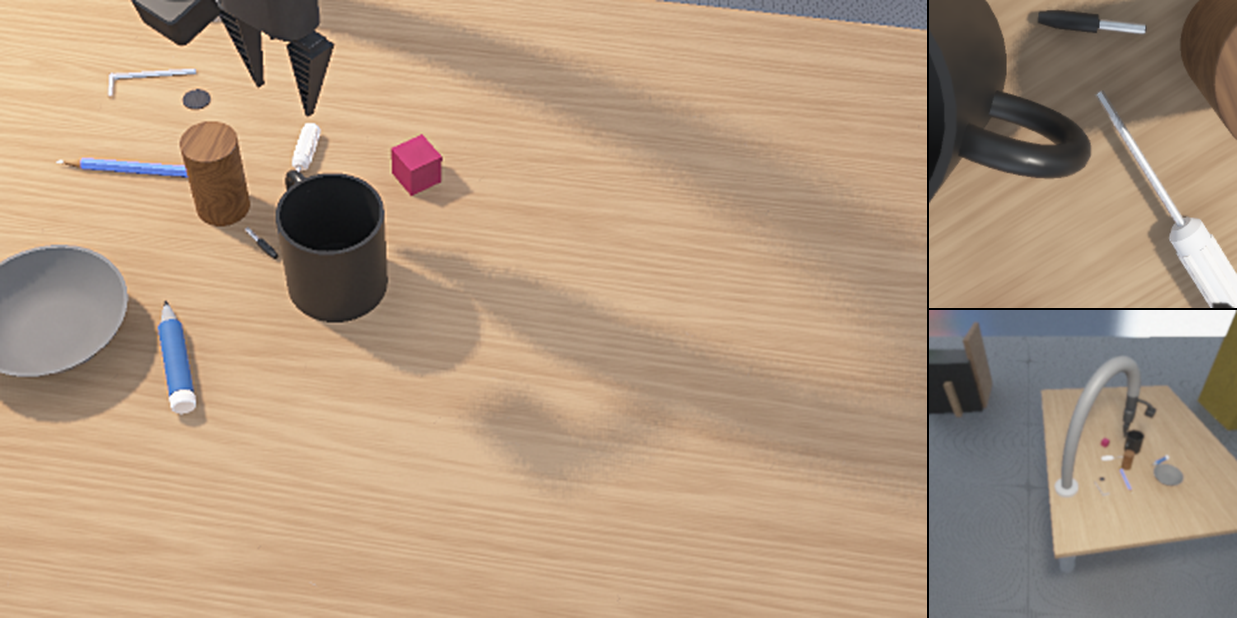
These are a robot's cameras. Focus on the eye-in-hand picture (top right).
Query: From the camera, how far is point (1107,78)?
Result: Looks like 246 millimetres.
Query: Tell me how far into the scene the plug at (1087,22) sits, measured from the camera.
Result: 233 millimetres, roughly.
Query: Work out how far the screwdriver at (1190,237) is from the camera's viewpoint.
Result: It's 247 millimetres away.
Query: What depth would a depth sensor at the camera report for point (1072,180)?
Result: The camera is 258 millimetres from point (1072,180).
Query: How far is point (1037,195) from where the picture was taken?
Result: Approximately 260 millimetres.
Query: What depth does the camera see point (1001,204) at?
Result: Close to 262 millimetres.
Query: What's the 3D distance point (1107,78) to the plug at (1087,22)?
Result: Somewhere around 24 millimetres.
